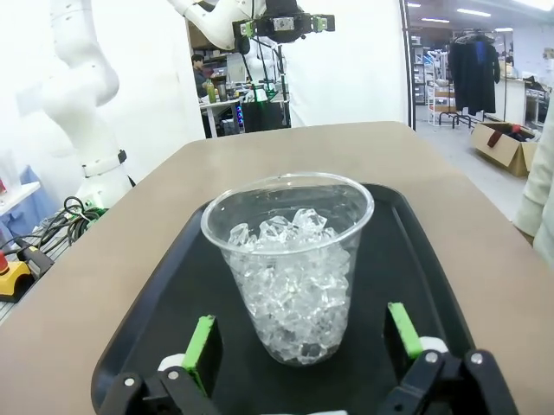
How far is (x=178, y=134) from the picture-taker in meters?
1.777

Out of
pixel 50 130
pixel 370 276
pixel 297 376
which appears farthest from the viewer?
pixel 50 130

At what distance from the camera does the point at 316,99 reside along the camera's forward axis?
6.942 ft

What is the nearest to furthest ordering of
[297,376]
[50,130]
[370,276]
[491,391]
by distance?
[491,391] < [297,376] < [370,276] < [50,130]

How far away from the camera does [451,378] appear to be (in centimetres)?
7.8

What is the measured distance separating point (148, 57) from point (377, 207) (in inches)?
66.65

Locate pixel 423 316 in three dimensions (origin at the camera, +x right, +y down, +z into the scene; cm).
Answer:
(10.6, 6.8, 19.2)

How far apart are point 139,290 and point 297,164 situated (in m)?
0.329

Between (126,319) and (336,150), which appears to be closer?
(126,319)

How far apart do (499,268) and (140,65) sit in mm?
1854

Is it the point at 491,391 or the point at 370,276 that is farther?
the point at 370,276

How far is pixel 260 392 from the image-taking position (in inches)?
6.63

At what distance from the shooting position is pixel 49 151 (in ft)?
6.497

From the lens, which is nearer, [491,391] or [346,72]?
[491,391]

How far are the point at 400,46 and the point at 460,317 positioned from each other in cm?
204.0

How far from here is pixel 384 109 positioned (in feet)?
6.447

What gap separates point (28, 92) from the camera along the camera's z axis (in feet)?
5.674

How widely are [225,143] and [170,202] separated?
0.316 m

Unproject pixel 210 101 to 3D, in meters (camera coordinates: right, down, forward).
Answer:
(-0.620, -1.233, 3.167)

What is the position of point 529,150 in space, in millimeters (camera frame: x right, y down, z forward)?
(2562, -657, 2295)

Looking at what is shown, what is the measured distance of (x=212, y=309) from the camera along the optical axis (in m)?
0.243

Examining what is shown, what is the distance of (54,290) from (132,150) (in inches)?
64.32

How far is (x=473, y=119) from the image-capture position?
4177 millimetres
